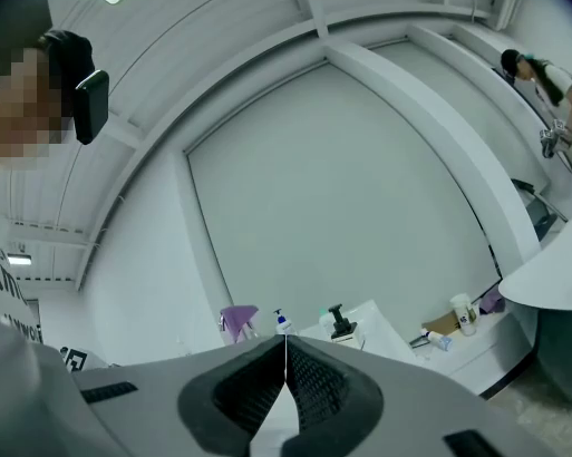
Input: Distance of the spot at column 147, row 253 relative to the spot at column 203, row 242?
(A) 563 mm (B) 135 mm (C) 276 mm
Output: (A)
Input: quick q: the spot at column 203, row 242 under 530 mm from the cam?
(A) No (B) Yes
Output: (A)
Input: From where the camera stands, is the spot at column 372, row 213 or the spot at column 242, row 253 closer?
(A) the spot at column 372, row 213 (B) the spot at column 242, row 253
Output: (A)
Input: Pick the nearer of the spot at column 428, row 223 and the spot at column 147, row 253.
(A) the spot at column 428, row 223 (B) the spot at column 147, row 253
Output: (A)
Input: What's the distance from my viewpoint to the spot at column 244, row 182?
(A) 1122 mm (B) 2460 mm
Output: (A)
